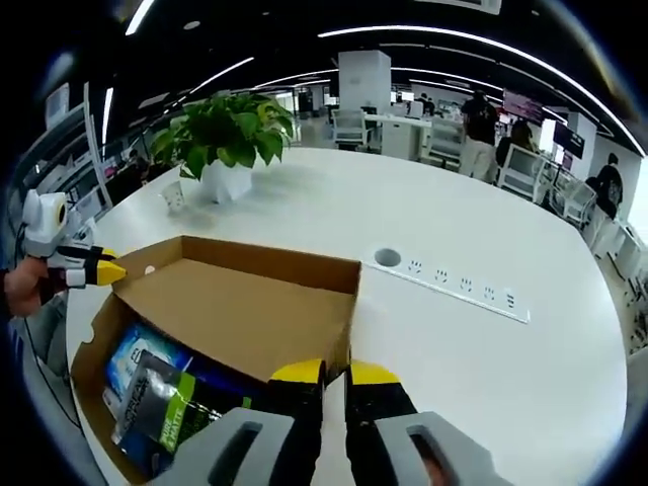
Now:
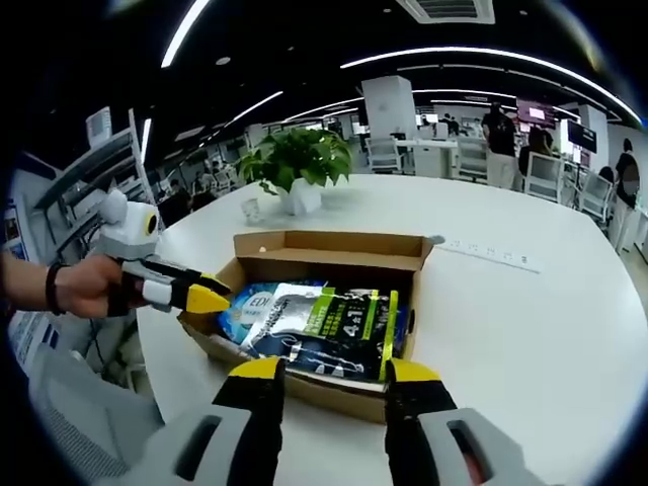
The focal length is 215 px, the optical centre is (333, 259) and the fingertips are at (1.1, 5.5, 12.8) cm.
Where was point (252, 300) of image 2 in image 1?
[133, 350]
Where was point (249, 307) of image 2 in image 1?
[129, 361]
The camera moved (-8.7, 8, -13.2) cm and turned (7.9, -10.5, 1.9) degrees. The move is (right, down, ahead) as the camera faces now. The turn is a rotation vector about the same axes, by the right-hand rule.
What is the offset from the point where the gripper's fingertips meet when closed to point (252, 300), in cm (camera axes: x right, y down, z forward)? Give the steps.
Same point in image 1: (133, 350)
Lens distortion: too large to triangulate
Estimated depth ~ 32.1 cm
Right of the camera ~ -12.9 cm
Down from the camera ~ 6.5 cm
From the fingertips = (right, down, depth) - fingertips = (-12.9, 6.5, 32.1) - (1.1, 5.5, 12.8) = (-14.0, 1.0, 19.3) cm
Between the fingers? no
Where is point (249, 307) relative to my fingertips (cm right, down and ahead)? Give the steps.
Same point in image 1: (129, 361)
Lens distortion: too large to triangulate
Estimated depth ~ 30.6 cm
Right of the camera ~ -12.9 cm
Down from the camera ~ 7.4 cm
From the fingertips = (right, down, depth) - fingertips = (-12.9, 7.4, 30.6) - (1.1, 5.5, 12.8) = (-14.0, 1.9, 17.8) cm
Between the fingers? no
